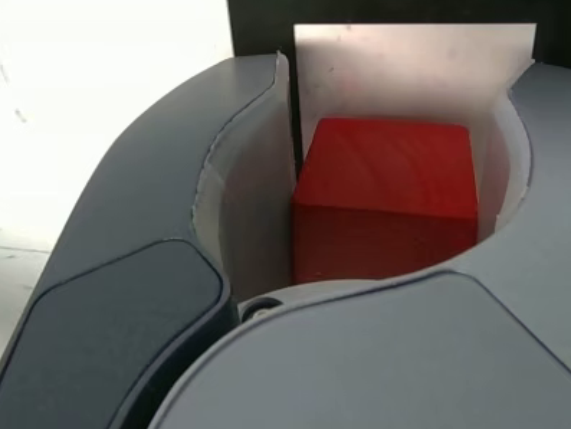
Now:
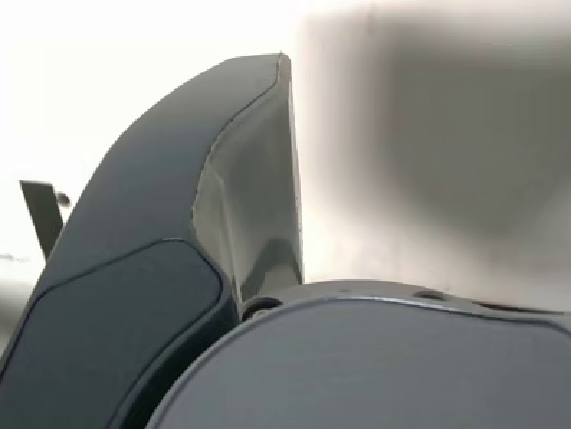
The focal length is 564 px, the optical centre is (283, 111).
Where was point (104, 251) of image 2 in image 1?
on the gripper
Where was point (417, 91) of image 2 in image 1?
out of view
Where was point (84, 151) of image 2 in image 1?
out of view
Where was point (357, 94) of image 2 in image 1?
out of view
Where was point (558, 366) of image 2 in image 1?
on the gripper
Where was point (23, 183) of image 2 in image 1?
out of view
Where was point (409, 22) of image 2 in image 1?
out of view
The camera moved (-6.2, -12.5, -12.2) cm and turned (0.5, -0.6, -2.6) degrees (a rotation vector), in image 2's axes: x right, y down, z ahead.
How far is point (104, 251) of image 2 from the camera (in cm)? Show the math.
Match in image 1: it moves with the camera, so can't triangulate
Depth: about 7.4 cm
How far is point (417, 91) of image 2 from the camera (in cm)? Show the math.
Match in image 1: out of view, so can't triangulate
Depth: about 21.9 cm
